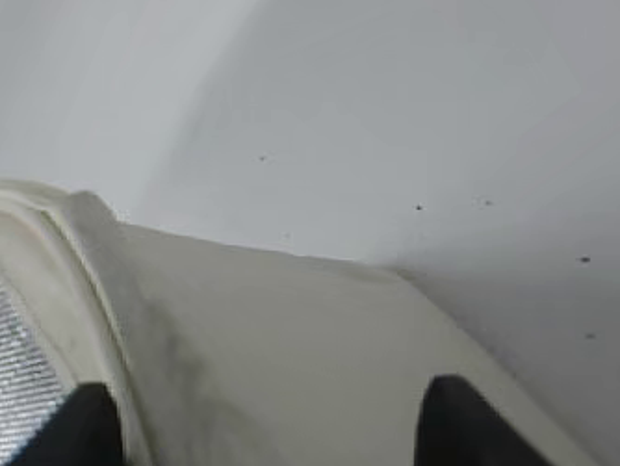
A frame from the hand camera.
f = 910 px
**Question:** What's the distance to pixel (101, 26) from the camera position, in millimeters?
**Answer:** Somewhere near 364 millimeters.

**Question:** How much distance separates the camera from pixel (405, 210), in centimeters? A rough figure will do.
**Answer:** It's 28 centimeters away.

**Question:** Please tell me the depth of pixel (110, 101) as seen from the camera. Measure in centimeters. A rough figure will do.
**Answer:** Roughly 36 centimeters from the viewpoint.

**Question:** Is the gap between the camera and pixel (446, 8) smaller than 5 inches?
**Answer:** no

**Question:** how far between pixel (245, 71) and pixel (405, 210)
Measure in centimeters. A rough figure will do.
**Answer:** Close to 8 centimeters.

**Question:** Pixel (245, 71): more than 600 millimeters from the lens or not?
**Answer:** no

